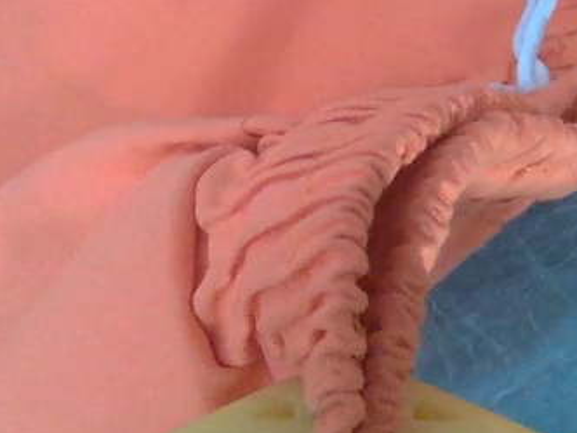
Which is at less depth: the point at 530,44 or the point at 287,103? The point at 530,44
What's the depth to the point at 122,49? 33.5 cm
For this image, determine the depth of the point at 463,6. 25.4 cm
